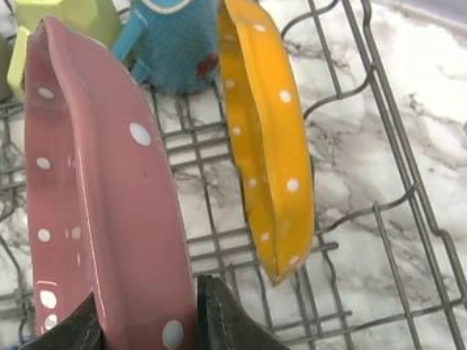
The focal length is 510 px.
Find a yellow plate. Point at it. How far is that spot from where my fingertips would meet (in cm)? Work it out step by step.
Where the fingertips would meet: at (168, 290), depth ~ 14.9 cm
Yellow plate: at (267, 128), depth ~ 25.8 cm
Ahead = object depth - fingertip depth = 25.8 - 14.9 = 10.9 cm
Right of the fingertips ~ 4.6 cm
Down from the fingertips ~ -6.7 cm
Distance = sqrt(ahead**2 + right**2 + down**2) = sqrt(10.9**2 + 4.6**2 + (-6.7)**2) = 13.6 cm
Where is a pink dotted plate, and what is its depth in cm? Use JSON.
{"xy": [103, 218], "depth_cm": 10.9}
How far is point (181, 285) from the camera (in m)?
0.117
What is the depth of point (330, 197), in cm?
44.2
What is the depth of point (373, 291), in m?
0.418
